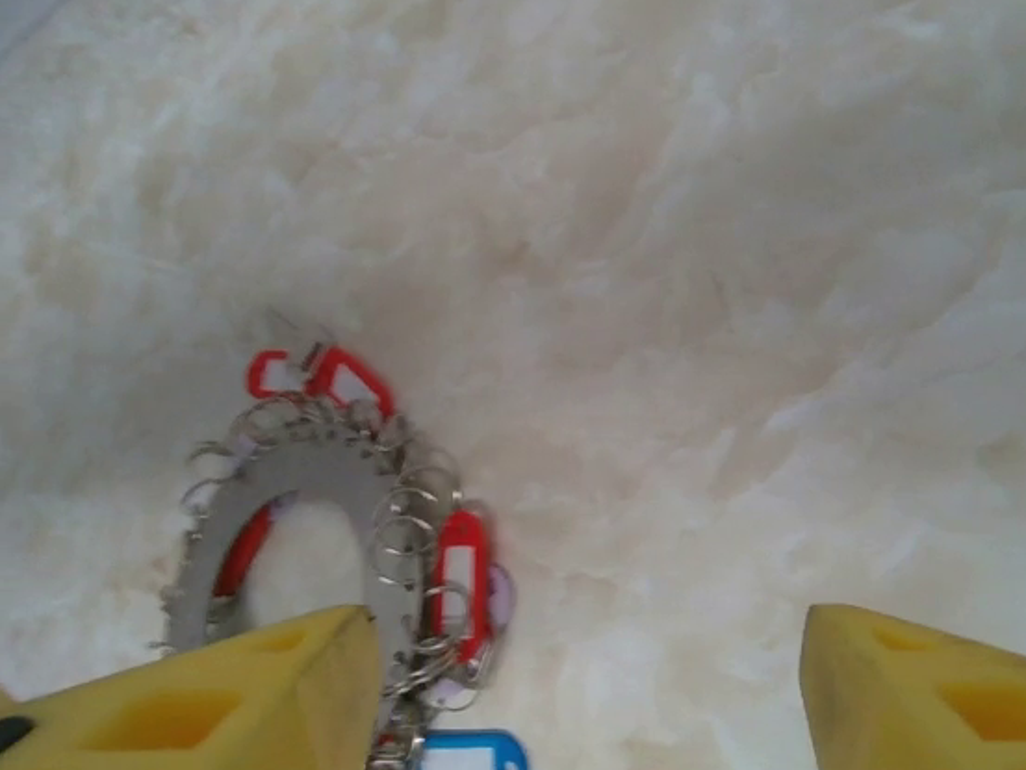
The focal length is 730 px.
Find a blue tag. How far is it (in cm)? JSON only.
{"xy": [472, 765], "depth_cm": 23.5}
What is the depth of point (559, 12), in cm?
28.1
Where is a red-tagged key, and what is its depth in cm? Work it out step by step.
Position in the image: (464, 550)
Edge pixels: (461, 511), (461, 661)
Apparent size = 661 − 511 = 150 px
Real size ≈ 4.8 cm
Distance = focal length × real size ÷ apparent size = 730 × 4.8 ÷ 150 = 23.4 cm
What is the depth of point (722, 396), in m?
0.22
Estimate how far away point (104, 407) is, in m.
0.40
